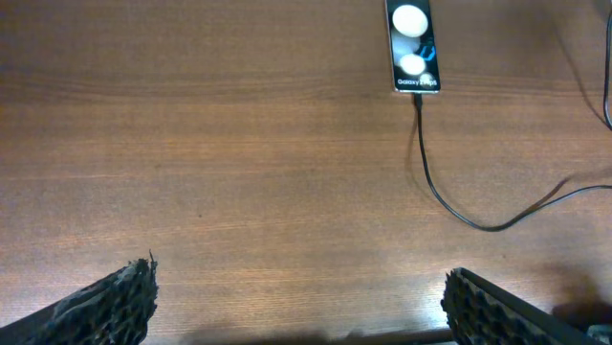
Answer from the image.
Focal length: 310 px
**Say the depth of point <551, 111>. Answer in centimetres. A rough figure will do.**
It's roughly 47 cm from the lens.

**distance point <408, 237> and point <368, 317>
Answer in centimetres. A rough figure will do.**
Around 11 cm.

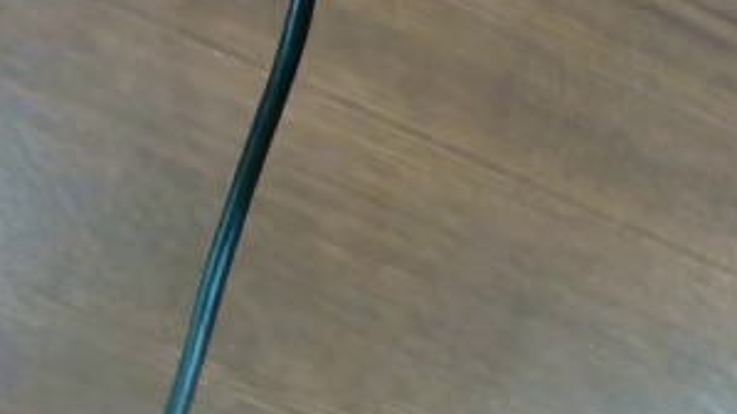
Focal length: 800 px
**Say the depth of point <380, 358>. Answer in centimetres. A rough figure will do.**
It's roughly 27 cm from the lens.

**distance point <16, 20> and point <149, 55>
Answer in centimetres. A rough figure will do.**
Around 4 cm.

